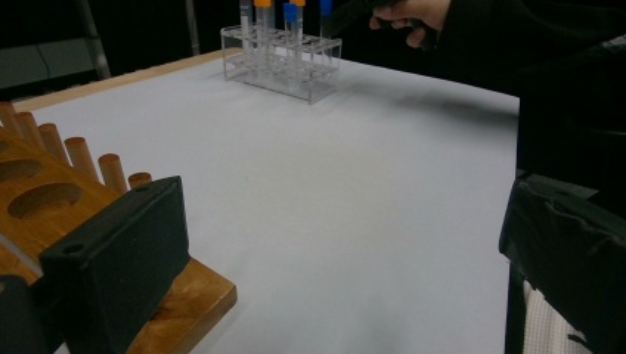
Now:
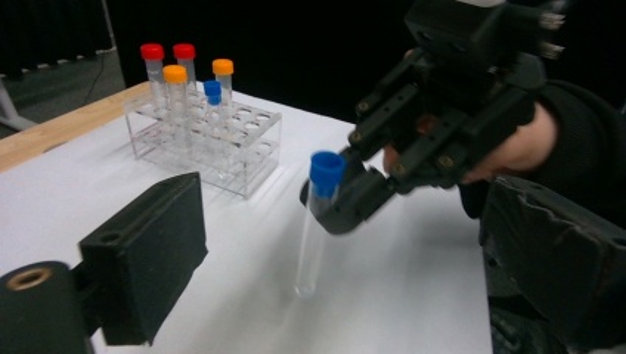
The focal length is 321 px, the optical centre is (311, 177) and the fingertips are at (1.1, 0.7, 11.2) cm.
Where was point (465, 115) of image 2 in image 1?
out of view
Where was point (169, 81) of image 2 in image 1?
[257, 5]
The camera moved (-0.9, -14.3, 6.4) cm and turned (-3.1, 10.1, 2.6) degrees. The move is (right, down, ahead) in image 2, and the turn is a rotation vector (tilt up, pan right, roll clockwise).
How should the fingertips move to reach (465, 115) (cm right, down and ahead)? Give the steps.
In image 1: out of view, so can't triangulate
Depth by eye: about 16.1 cm
Right of the camera = (x - centre x) * depth / focal length = (465 - 311) * 16.1 / 321 = 7.7 cm
Down from the camera = (y - centre y) * depth / focal length = (115 - 177) * 16.1 / 321 = -3.1 cm
Offset = (right, down, depth) - fingertips = (7.7, -3.1, 16.1) - (1.1, 0.7, 11.2) = (6.6, -3.8, 4.9) cm
Would closing now pinch that exact spot? no
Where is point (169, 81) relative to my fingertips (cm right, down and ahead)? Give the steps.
In image 1: (257, 5)
Lens distortion: small
With the camera's turn undone = (257, 5) rotated by (3.1, -10.1, -2.6) degrees = (185, -23)
Disparity in y = -23 - 81 = -104 px
Pixels from centre = -23 - 177 = -200 px
Depth = (focal length * move down - pixels from centre * move ahead) / disparity = (321 * (-14.3) - (-200) * 6.4) / (-104) = (-4590.3 - (-1280)) / (-104) = -3310.3 / (-104) = 31.8 cm
Right of the camera = (x - centre x) * depth / focal length = (169 - 311) * 31.8 / 321 = -14.1 cm
Down from the camera = (y - centre y) * depth / focal length = (81 - 177) * 31.8 / 321 = -9.5 cm
Offset = (right, down, depth) - fingertips = (-14.1, -9.5, 31.8) - (1.1, 0.7, 11.2) = (-15.2, -10.2, 20.6) cm
Would closing now pinch that exact spot? no
